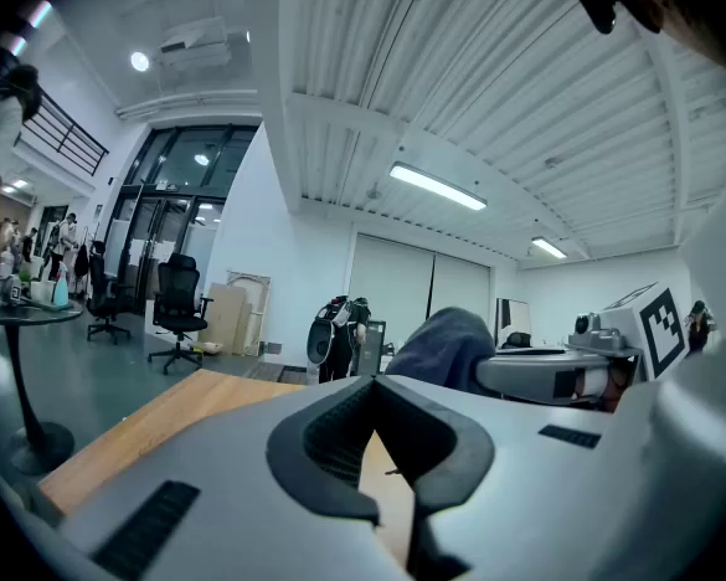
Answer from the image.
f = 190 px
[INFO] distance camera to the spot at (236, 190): 3.0 m
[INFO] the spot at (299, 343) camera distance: 3.1 m
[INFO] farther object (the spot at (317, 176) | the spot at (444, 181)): the spot at (317, 176)
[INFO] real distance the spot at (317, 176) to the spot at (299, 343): 2.7 m
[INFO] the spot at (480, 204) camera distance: 1.9 m
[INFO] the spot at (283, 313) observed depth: 3.1 m
